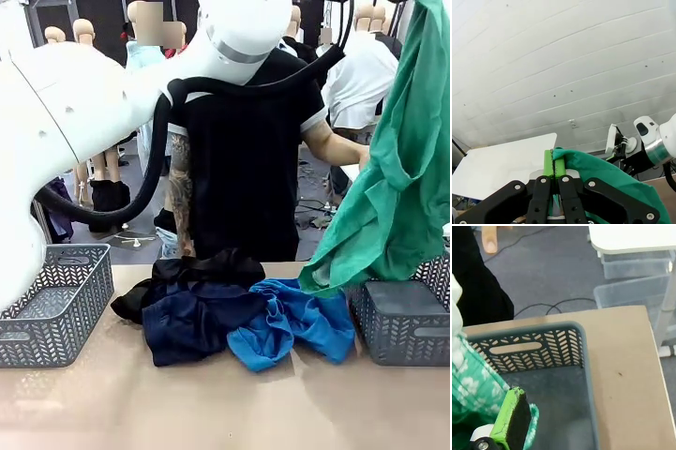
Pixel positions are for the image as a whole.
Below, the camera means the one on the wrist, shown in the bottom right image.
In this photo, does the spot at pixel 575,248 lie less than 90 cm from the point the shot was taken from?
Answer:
no
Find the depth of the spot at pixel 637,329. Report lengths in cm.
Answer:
approx. 49.5 cm
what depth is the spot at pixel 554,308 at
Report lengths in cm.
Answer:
approx. 167.8 cm
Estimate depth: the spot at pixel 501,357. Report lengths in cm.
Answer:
approx. 43.8 cm
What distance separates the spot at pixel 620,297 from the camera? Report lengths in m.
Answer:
approx. 1.505 m
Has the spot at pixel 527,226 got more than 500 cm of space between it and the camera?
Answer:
no
